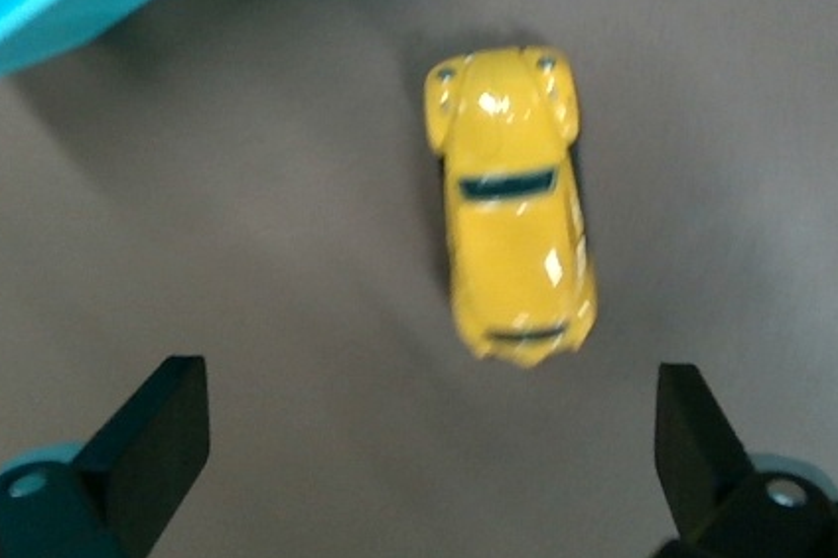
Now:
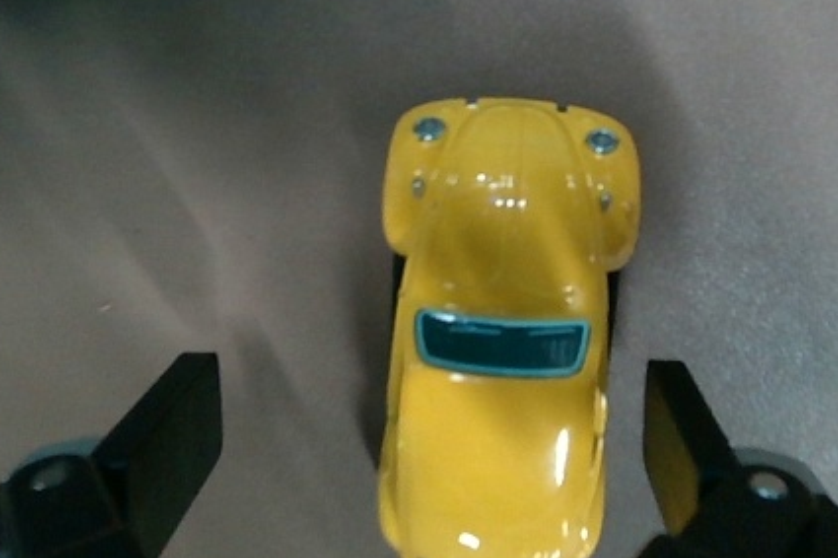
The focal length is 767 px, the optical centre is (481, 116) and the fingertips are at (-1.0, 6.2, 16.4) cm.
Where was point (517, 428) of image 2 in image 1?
[528, 234]
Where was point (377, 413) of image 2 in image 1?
[443, 259]
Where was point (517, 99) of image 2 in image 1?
[495, 49]
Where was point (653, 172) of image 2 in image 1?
[583, 83]
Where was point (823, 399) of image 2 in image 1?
[720, 208]
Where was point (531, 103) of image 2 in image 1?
[503, 50]
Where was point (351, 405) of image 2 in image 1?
[426, 264]
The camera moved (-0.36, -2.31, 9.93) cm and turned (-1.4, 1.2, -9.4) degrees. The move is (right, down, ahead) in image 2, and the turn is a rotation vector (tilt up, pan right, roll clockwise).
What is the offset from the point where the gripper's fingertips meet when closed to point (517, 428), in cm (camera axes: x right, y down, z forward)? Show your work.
Same point in image 1: (528, 234)
Lens distortion: small
Without the rotation = (528, 234) rotated by (1.4, -1.2, 9.4) degrees = (494, 220)
Disparity in y = 220 − 428 = -208 px
Pixels from centre = 220 − 116 = 104 px
Depth = (focal length × move down − pixels from centre × move ahead) / disparity = (767 × (-2.31) − 104 × 9.93) / (-208) = (-1771.77 − 1032.72) / (-208) = -2804.49 / (-208) = 13.5 cm
Right of the camera = (x − centre x) × depth / focal length = (517 − 481) × 13.5 / 767 = 0.6 cm
Down from the camera = (y − centre y) × depth / focal length = (428 − 116) × 13.5 / 767 = 5.5 cm
Offset = (right, down, depth) − fingertips = (0.6, 5.5, 13.5) − (-1.0, 6.2, 16.4) = (1.6, -0.7, -2.9) cm
Would the fingertips close on that exact spot? maybe
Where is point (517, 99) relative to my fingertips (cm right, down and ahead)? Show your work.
Same point in image 1: (495, 49)
Lens distortion: small
Without the rotation = (495, 49) rotated by (1.4, -1.2, 9.4) degrees = (491, 32)
Disparity in y = 32 − 99 = -67 px
Pixels from centre = 32 − 116 = -84 px
Depth = (focal length × move down − pixels from centre × move ahead) / disparity = (767 × (-2.31) − (-84) × 9.93) / (-67) = (-1771.77 − (-834.12)) / (-67) = -937.65 / (-67) = 14.0 cm
Right of the camera = (x − centre x) × depth / focal length = (517 − 481) × 14.0 / 767 = 0.7 cm
Down from the camera = (y − centre y) × depth / focal length = (99 − 116) × 14.0 / 767 = -0.3 cm
Offset = (right, down, depth) − fingertips = (0.7, -0.3, 14.0) − (-1.0, 6.2, 16.4) = (1.7, -6.5, -2.4) cm
Would the fingertips close on that exact spot? no
